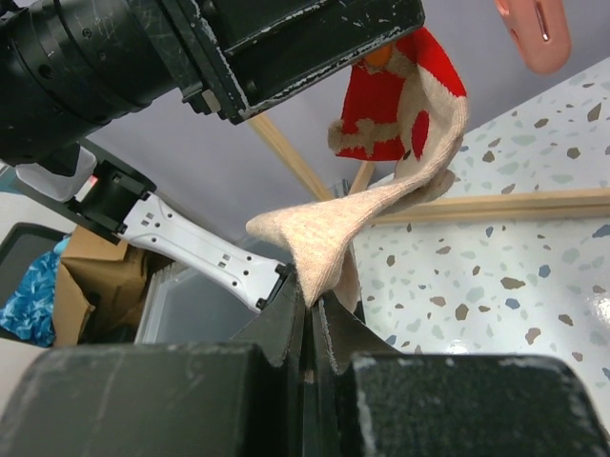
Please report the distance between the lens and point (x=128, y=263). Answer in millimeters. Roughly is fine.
That's 1023 mm.
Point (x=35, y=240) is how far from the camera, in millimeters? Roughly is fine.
Close to 1370 mm.
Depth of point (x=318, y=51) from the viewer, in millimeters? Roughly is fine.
Approximately 147 mm.
